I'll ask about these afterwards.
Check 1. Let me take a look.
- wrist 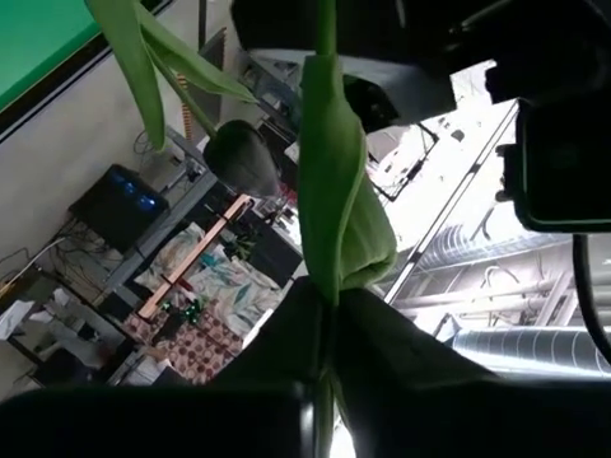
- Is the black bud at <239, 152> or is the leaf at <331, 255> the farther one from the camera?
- the black bud
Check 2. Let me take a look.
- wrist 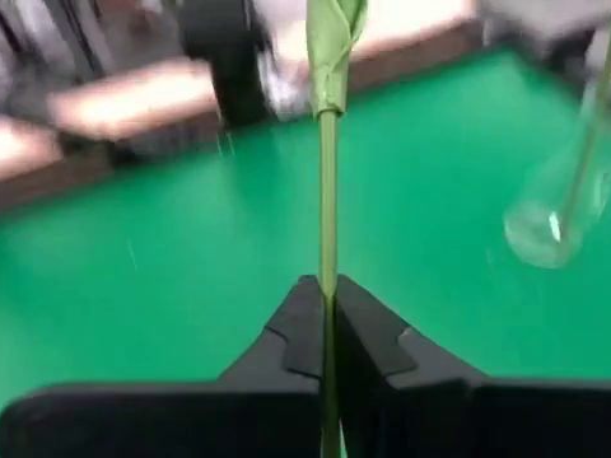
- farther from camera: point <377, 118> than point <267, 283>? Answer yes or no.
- yes
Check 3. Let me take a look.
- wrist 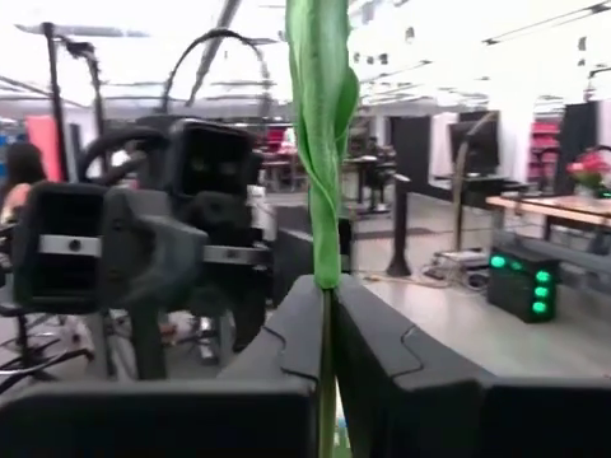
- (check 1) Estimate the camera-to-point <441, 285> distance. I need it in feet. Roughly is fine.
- approx. 14 ft
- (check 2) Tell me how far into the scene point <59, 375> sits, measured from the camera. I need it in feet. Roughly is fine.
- approx. 1 ft
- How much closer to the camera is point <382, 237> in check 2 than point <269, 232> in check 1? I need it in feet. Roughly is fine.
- 11 ft
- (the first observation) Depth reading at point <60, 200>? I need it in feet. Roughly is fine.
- approx. 8 ft
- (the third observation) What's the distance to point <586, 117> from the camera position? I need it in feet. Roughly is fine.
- approx. 12 ft
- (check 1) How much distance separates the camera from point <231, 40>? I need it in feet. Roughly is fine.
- approx. 10 ft
